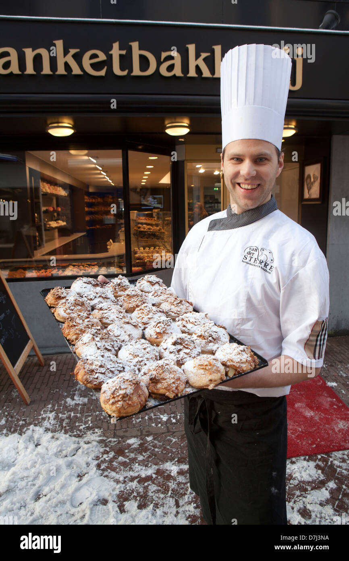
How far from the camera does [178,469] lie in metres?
3.41

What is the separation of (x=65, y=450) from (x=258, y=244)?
9.81 ft

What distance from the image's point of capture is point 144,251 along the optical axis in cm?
725

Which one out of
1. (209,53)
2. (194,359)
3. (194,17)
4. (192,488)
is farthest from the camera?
(194,17)

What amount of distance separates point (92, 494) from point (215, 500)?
4.17ft

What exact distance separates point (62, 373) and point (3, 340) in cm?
118

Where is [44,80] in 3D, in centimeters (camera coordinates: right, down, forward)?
(-176, -271, 484)

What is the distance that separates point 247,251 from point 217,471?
1434 millimetres

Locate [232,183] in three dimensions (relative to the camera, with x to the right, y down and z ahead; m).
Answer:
(0.34, -0.57, 2.11)

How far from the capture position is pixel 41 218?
22.6 ft

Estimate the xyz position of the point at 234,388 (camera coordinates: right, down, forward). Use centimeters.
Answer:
(31, 55, 182)

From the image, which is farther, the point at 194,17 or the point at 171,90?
the point at 194,17

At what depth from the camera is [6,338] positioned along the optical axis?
4.88 meters

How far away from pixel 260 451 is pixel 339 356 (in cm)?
434

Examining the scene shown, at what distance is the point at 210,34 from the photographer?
16.3 feet

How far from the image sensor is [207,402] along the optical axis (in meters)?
2.29

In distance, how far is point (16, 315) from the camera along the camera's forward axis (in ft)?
17.8

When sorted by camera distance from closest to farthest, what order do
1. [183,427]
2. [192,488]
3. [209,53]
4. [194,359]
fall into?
[194,359] < [192,488] < [183,427] < [209,53]

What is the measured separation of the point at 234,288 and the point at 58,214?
5684 mm

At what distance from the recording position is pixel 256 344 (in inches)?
84.3

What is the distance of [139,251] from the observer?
716 cm

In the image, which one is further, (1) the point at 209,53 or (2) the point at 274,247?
(1) the point at 209,53

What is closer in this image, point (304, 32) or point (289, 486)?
point (289, 486)
